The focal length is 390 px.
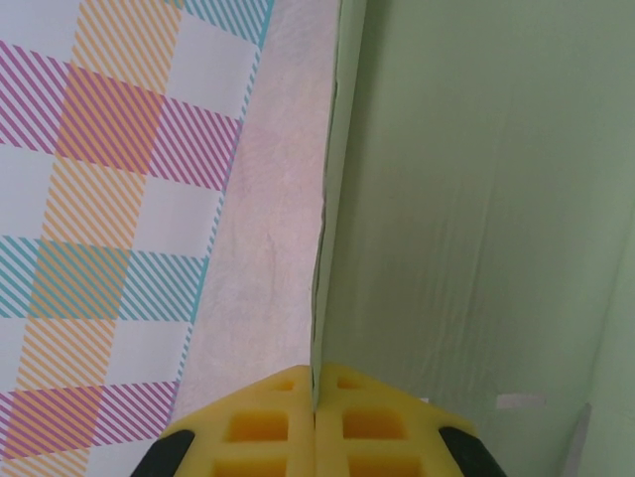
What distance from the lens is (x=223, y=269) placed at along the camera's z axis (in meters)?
0.417

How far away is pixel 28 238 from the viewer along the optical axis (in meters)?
0.387

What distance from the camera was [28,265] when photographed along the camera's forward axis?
394 millimetres

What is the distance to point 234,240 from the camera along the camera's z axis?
15.94 inches

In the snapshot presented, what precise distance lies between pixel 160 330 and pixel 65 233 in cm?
16.1

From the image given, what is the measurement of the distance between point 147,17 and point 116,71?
6.2 cm

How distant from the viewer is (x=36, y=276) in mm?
400

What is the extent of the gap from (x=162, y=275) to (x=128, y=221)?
7.8 centimetres

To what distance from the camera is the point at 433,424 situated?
6.4 cm

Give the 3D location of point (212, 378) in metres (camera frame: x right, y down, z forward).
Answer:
(-0.103, 0.144, 0.404)

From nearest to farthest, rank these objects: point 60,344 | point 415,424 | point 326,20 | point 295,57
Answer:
point 415,424
point 326,20
point 295,57
point 60,344

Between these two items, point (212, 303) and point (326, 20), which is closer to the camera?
point (326, 20)

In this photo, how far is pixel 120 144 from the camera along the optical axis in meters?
0.405

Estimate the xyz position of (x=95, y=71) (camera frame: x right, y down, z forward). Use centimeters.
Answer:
(-21.1, -16.4, 37.6)

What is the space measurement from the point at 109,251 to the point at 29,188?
9.8cm

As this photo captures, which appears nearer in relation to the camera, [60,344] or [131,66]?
[131,66]

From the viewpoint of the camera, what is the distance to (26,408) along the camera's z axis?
43.2 cm
